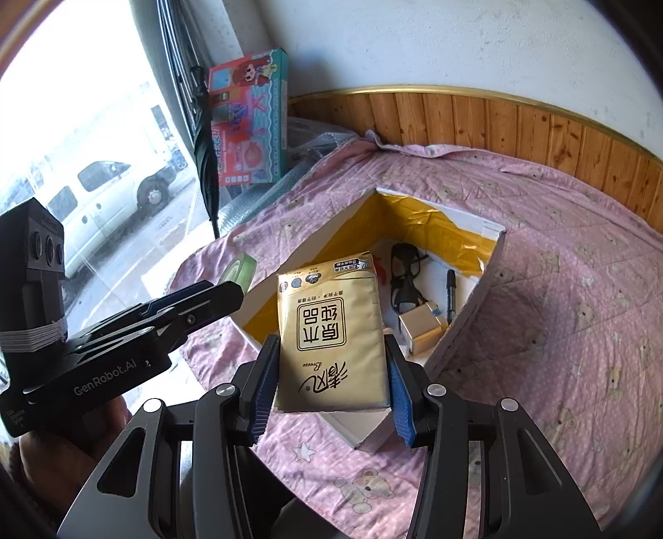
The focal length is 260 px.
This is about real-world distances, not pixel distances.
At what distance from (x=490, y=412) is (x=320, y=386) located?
66 millimetres

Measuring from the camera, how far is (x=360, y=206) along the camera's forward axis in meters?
0.393

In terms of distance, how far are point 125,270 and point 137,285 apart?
677mm

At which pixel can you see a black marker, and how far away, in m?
(451,297), 0.345 m

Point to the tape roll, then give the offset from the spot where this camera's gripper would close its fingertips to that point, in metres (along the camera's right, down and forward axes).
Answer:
(238, 272), offset (-0.056, -0.038, 0.021)

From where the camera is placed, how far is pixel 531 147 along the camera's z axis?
0.436m

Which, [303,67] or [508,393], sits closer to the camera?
[508,393]

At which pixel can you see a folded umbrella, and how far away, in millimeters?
[205, 145], 661 millimeters

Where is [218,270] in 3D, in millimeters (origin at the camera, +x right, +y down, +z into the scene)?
(-250, -11, 547)

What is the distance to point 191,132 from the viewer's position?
0.769 m

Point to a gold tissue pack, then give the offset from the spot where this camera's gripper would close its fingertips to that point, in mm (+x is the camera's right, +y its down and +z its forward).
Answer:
(331, 331), offset (0, -12, -23)

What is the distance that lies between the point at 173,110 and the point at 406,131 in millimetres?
949

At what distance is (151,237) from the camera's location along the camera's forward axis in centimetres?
310.2

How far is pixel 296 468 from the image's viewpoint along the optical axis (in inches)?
9.59

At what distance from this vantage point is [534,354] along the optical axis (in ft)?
0.834

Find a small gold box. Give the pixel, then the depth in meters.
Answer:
(422, 327), 0.294 meters

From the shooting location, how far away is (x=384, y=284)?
407mm

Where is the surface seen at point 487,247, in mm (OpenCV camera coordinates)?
(223, -38, 305)

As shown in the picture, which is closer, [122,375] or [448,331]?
[122,375]

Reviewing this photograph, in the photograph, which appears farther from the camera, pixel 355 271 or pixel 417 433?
pixel 355 271

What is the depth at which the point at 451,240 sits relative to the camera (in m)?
0.355

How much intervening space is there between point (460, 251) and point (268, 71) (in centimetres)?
78.4

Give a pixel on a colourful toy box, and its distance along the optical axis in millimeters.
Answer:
(248, 116), 699 millimeters
